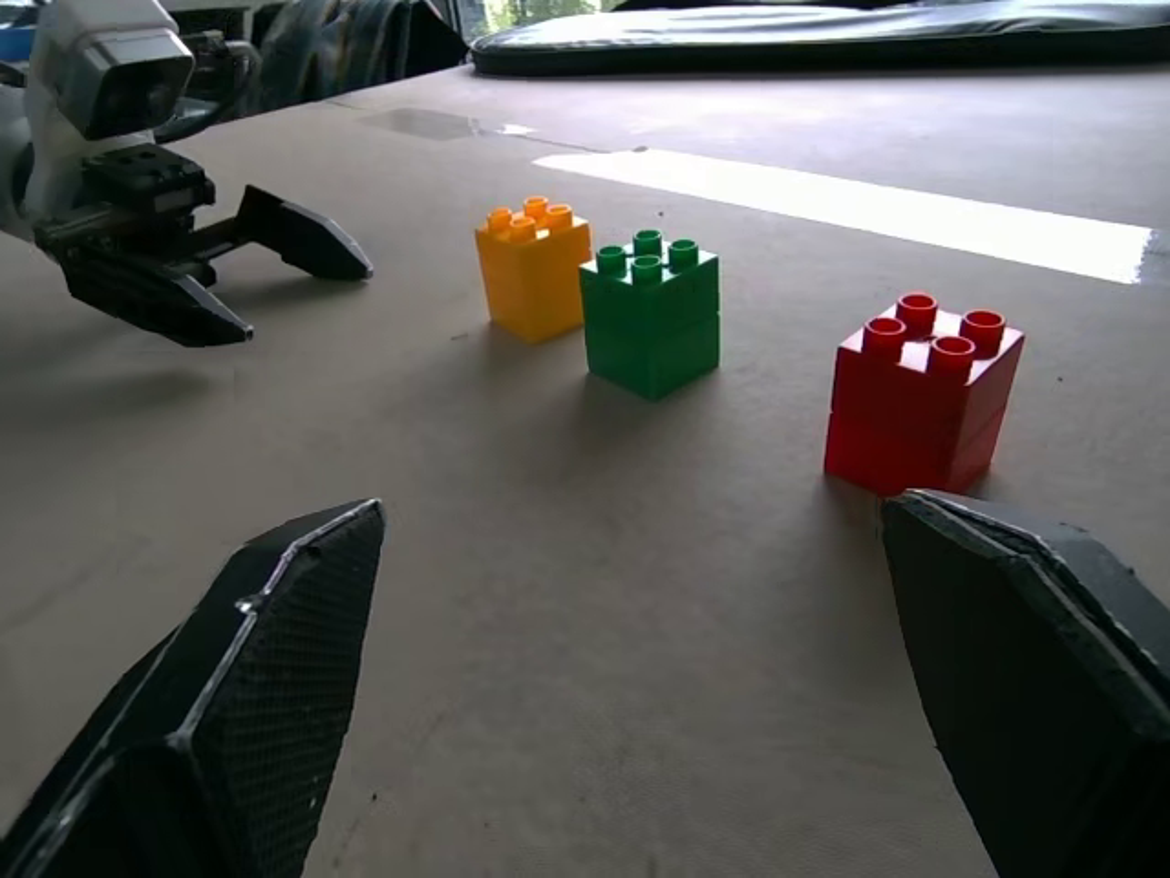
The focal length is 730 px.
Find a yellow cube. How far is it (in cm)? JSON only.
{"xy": [534, 269], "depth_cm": 26.4}
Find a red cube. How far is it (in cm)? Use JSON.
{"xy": [920, 394], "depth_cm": 16.8}
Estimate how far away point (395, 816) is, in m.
0.13
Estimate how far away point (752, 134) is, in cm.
47.2
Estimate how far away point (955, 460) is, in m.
0.17
